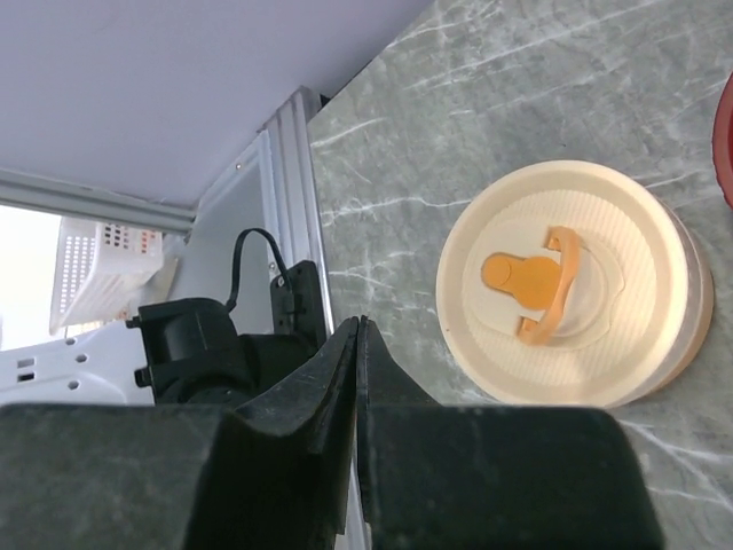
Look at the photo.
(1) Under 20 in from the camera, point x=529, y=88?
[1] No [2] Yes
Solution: 2
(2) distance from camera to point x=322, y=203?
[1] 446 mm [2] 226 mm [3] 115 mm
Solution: 1
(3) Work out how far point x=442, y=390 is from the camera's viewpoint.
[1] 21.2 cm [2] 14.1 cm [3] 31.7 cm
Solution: 3
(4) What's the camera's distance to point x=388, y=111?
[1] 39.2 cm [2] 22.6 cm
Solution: 1
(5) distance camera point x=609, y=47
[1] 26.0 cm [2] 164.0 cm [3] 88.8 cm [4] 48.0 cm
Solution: 1
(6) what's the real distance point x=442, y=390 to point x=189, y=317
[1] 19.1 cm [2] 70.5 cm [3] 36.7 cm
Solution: 1
